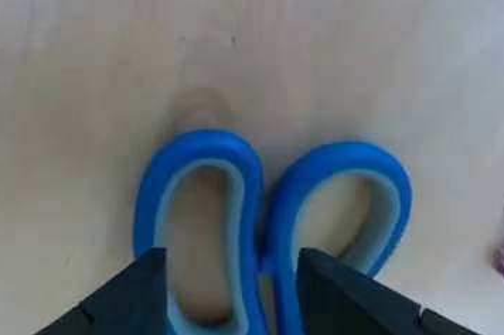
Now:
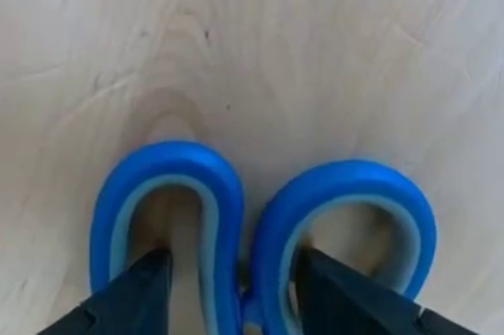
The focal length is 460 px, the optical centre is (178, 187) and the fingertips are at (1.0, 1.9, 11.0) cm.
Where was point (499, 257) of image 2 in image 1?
[456, 213]
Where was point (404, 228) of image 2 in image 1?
[388, 195]
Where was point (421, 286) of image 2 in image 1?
[399, 239]
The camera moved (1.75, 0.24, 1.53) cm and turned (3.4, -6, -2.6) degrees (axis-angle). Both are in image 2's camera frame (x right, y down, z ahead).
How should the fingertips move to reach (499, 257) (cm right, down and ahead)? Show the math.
Same point in image 1: (456, 213)
Lens distortion: small
Without the rotation = (456, 213) rotated by (-3.4, 6, 2.6) degrees = (526, 258)
Shift in x = 526 - 499 = 27 px
Pixels from centre = 526 - 178 = 348 px
Depth = (focal length * move right - pixels from centre * move ahead) / shift = (460 * 1.75 - 348 * 1.53) / 27 = (805 - 532.44) / 27 = 272.56 / 27 = 10.1 cm
Right of the camera = (x - centre x) * depth / focal length = (499 - 178) * 10.1 / 460 = 7.0 cm
Down from the camera = (y - centre y) * depth / focal length = (257 - 187) * 10.1 / 460 = 1.5 cm
Offset = (right, down, depth) - fingertips = (7.0, 1.5, 10.1) - (1.0, 1.9, 11.0) = (6.0, -0.4, -0.9) cm
Between the fingers? no
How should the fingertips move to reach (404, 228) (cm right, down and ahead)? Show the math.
Same point in image 1: (388, 195)
Lens distortion: small
Without the rotation = (388, 195) rotated by (-3.4, 6, 2.6) degrees = (449, 235)
Shift in x = 449 - 404 = 45 px
Pixels from centre = 449 - 178 = 271 px
Depth = (focal length * move right - pixels from centre * move ahead) / shift = (460 * 1.75 - 271 * 1.53) / 45 = (805 - 414.63) / 45 = 390.37 / 45 = 8.7 cm
Right of the camera = (x - centre x) * depth / focal length = (404 - 178) * 8.7 / 460 = 4.3 cm
Down from the camera = (y - centre y) * depth / focal length = (228 - 187) * 8.7 / 460 = 0.8 cm
Offset = (right, down, depth) - fingertips = (4.3, 0.8, 8.7) - (1.0, 1.9, 11.0) = (3.3, -1.1, -2.3) cm
Between the fingers? no
